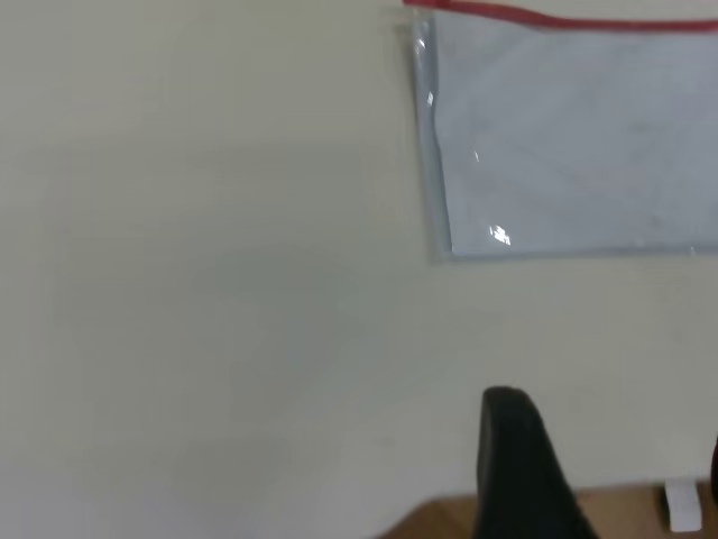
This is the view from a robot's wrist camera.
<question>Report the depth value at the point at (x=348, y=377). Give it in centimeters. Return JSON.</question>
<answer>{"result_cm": 50.0}</answer>
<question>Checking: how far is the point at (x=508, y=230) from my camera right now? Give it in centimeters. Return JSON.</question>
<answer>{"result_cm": 56.1}</answer>
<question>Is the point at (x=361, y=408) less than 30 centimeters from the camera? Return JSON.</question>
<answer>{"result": false}</answer>
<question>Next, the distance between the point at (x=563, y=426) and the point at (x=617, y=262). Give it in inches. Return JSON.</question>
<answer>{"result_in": 5.8}</answer>
